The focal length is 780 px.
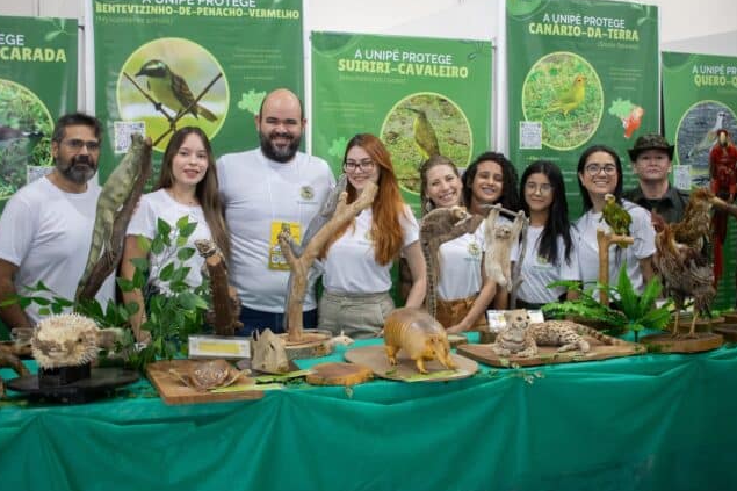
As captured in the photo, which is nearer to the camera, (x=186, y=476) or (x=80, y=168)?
(x=186, y=476)

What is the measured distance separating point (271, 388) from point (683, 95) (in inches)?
147

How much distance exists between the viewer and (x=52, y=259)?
10.9ft

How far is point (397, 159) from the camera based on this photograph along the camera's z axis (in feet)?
13.8

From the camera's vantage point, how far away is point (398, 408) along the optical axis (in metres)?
2.20

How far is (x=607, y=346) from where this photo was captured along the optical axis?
8.48 ft

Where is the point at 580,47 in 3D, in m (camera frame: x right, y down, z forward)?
(1.21, -1.13, 4.43)

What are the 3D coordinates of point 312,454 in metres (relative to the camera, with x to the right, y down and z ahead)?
(-0.15, 0.56, 2.14)

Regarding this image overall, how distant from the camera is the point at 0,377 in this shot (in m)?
2.11

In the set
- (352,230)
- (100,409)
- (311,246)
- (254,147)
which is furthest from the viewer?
(254,147)

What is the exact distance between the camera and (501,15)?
426cm

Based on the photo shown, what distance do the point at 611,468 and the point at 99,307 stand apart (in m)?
1.68

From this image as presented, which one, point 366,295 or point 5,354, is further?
point 366,295

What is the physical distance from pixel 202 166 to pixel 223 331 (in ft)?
3.24

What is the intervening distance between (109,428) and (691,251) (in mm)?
1893

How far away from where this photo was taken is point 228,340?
7.44 feet

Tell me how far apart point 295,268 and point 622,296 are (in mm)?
1183

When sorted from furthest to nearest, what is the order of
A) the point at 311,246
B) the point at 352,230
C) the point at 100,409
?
the point at 352,230
the point at 311,246
the point at 100,409

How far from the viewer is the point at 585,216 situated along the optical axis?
380cm

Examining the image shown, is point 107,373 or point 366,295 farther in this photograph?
point 366,295

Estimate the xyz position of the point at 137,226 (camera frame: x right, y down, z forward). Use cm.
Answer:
(-90, -7, 309)

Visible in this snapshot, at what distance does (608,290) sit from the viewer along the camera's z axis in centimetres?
295

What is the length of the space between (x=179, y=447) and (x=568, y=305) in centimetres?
151
